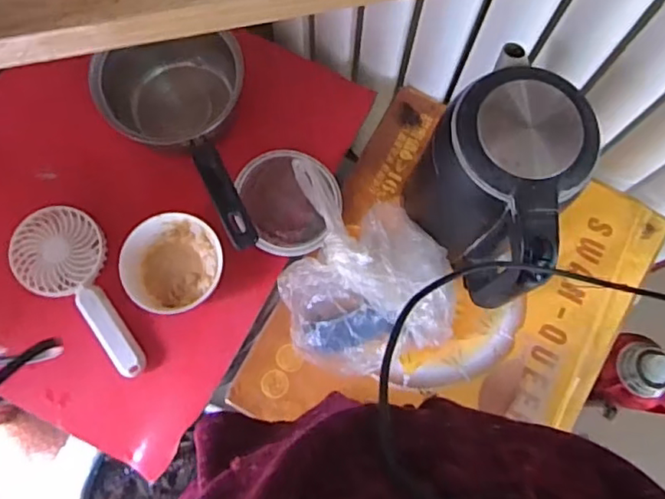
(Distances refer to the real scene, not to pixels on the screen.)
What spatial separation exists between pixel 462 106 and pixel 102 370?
492 mm

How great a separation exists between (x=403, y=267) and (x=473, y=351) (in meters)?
0.177

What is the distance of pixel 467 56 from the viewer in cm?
69.5

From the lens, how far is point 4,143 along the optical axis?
0.739 metres

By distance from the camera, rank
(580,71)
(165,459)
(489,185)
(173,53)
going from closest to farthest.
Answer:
(489,185) → (580,71) → (165,459) → (173,53)

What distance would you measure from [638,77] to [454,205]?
0.233 metres

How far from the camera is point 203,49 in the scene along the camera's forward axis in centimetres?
76.8

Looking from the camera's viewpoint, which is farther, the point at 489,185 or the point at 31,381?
the point at 31,381

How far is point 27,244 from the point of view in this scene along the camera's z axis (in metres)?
0.691

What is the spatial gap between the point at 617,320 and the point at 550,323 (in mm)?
88

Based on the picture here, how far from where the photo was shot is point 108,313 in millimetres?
683

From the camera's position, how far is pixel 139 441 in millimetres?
682

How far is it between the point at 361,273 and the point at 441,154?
5.65 inches

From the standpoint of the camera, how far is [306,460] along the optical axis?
0.816 ft

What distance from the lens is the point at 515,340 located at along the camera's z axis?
721 mm

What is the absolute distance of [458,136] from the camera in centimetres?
51.5

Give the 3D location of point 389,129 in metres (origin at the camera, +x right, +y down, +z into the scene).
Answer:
(0.075, -0.159, 0.778)

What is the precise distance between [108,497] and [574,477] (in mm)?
1140

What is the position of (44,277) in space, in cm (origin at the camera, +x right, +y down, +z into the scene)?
(-32.9, 3.2, 68.6)

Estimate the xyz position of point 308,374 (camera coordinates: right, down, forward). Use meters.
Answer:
(-0.028, 0.144, 0.706)

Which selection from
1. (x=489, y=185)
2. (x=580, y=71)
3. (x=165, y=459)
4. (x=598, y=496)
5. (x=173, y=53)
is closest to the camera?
(x=598, y=496)

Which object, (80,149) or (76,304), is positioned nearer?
(76,304)

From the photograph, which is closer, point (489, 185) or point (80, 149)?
point (489, 185)
